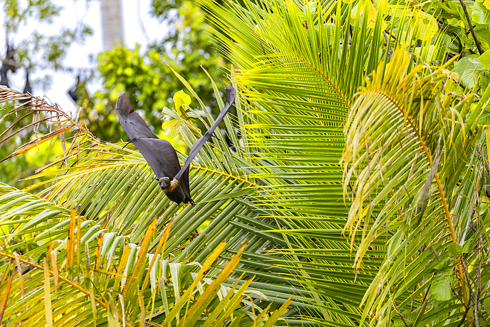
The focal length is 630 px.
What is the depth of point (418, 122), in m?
2.148
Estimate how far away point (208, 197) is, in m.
2.969
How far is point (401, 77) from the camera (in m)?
2.061
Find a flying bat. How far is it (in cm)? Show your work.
Location: (165, 149)
Endpoints: (118, 99), (193, 204)
Size in the image = sqrt((193 - 118)^2 + (204 - 99)^2) = 129 px
Real size ≈ 55.0 cm
Depth = focal length * real size / size in the image = 630 * 55.0 / 129 = 268.6 cm
